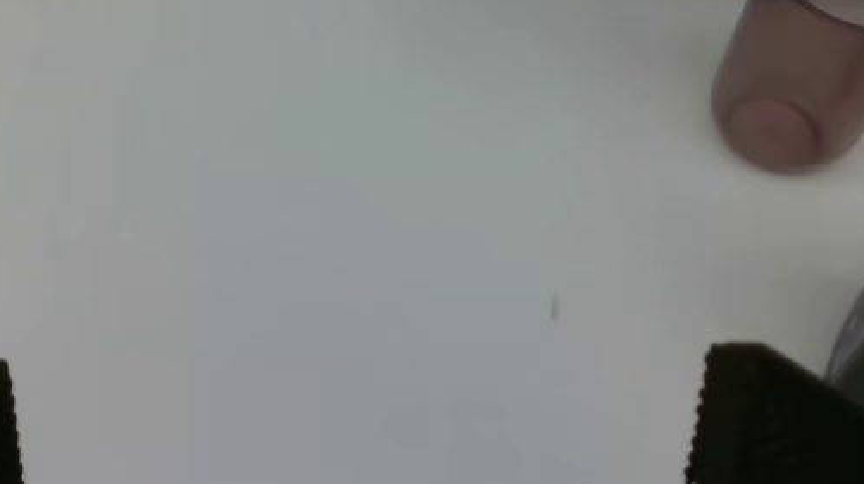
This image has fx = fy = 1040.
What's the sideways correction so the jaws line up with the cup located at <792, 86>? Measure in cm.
18.2 centimetres to the right

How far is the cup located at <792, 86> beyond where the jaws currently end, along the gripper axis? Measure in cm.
28.8 centimetres

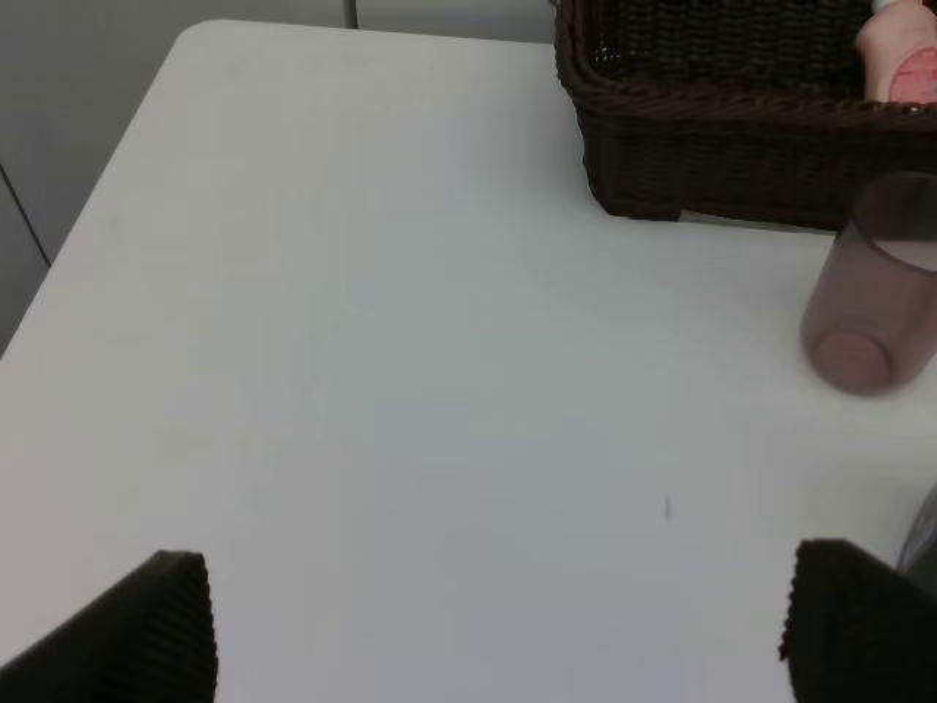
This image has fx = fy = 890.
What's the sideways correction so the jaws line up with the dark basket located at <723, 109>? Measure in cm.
12.3 centimetres to the right

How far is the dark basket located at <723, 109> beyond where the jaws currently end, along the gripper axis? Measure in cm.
35.8 centimetres

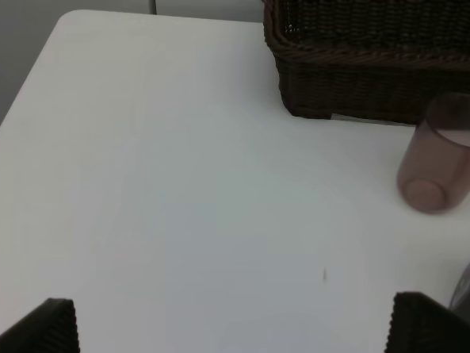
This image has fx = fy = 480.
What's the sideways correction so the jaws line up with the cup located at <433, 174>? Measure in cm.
18.2 centimetres to the right

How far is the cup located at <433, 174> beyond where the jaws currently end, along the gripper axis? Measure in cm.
28.8 centimetres

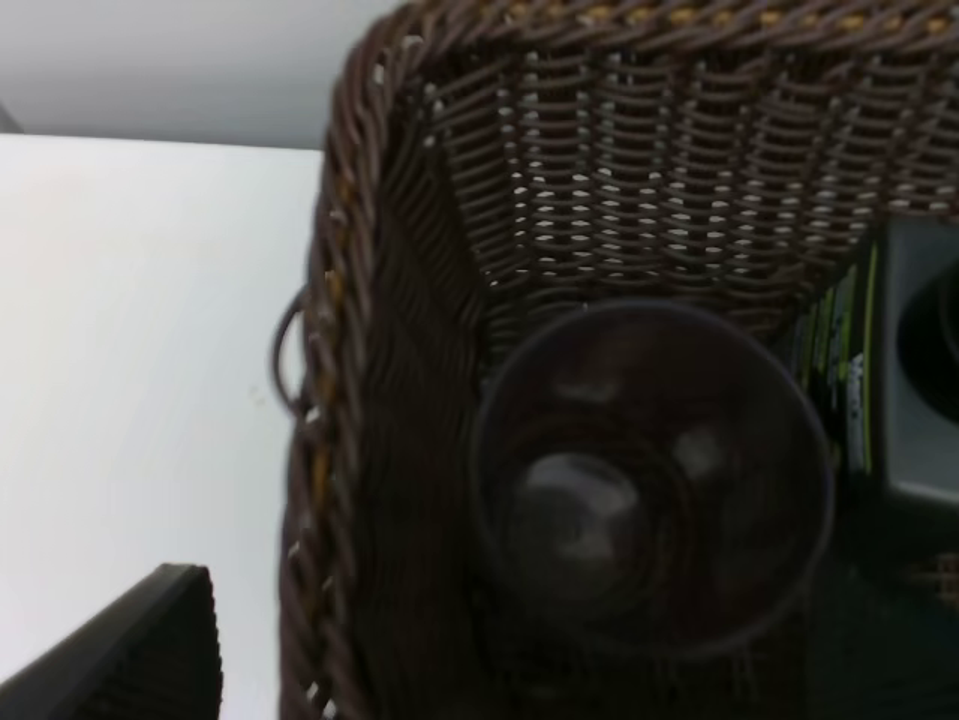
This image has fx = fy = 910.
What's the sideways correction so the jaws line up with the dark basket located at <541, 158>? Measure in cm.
1.3 centimetres to the right

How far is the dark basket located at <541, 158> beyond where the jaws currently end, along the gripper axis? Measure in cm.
15.2 centimetres

